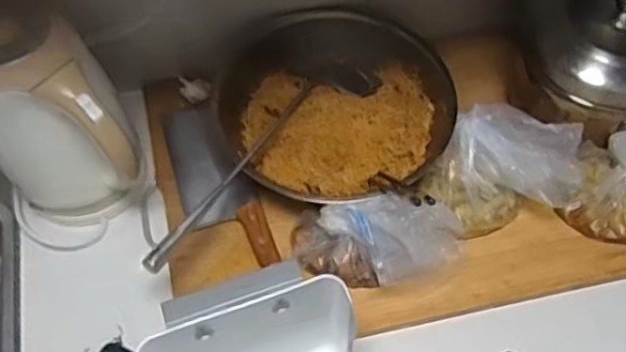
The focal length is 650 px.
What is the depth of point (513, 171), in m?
0.760
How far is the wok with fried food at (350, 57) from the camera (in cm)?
86.5
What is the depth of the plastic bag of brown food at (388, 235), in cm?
76.6
